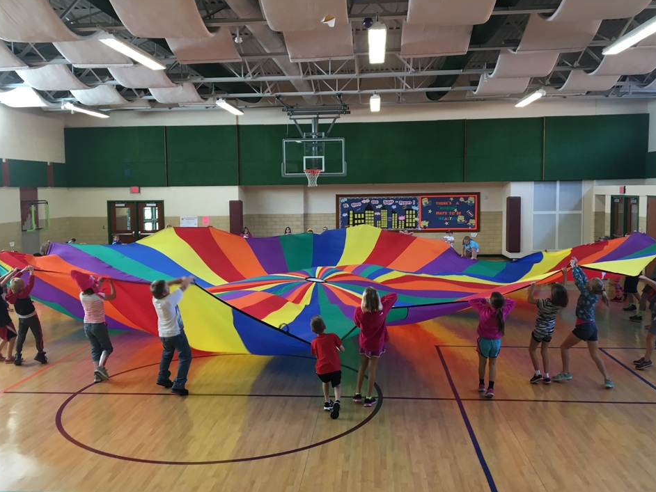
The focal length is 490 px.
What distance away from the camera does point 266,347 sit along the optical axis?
16.6 feet

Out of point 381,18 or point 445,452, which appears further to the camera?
point 381,18

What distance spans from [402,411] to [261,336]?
153cm

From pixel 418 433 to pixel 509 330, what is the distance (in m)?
3.56

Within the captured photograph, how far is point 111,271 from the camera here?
600cm

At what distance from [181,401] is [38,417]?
126 cm

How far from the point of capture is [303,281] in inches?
251

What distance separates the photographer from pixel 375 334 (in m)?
4.48

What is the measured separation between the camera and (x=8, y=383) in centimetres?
535

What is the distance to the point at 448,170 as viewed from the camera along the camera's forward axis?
1370 cm

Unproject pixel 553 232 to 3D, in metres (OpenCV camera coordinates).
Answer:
(6.21, -0.39, 13.70)

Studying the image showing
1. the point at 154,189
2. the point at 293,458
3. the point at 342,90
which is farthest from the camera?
the point at 154,189

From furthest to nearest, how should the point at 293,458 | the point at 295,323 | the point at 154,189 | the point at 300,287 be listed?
the point at 154,189
the point at 300,287
the point at 295,323
the point at 293,458

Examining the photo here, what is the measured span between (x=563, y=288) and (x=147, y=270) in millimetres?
5137

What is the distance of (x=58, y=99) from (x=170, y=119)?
3077mm

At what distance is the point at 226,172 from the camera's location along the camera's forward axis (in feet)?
46.1

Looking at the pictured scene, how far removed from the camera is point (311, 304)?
223 inches

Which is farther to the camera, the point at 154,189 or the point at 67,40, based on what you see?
the point at 154,189

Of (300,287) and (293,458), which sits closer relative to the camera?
(293,458)

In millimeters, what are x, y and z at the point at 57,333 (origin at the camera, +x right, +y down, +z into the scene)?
(-3978, 1289, 7230)

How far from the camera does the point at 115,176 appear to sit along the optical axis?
14.3m

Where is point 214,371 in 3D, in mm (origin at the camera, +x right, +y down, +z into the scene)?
(-1295, 1432, 5661)

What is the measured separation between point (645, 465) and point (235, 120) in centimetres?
1254
